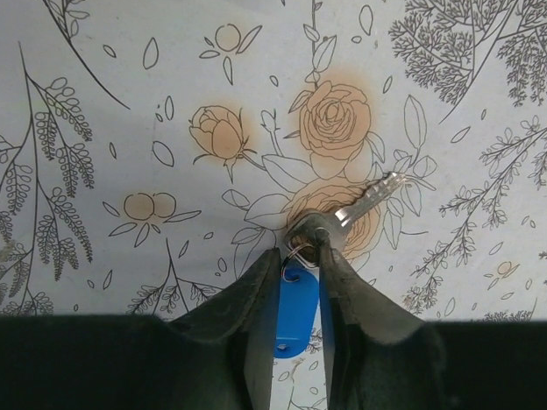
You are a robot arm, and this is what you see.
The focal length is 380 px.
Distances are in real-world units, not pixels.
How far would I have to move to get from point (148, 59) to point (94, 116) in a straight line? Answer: My estimate is 0.025 m.
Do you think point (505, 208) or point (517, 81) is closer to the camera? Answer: Point (517, 81).
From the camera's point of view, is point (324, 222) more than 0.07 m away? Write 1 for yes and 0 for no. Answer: 1
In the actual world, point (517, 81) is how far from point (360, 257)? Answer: They're about 0.091 m apart.
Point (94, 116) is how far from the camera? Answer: About 0.121 m.
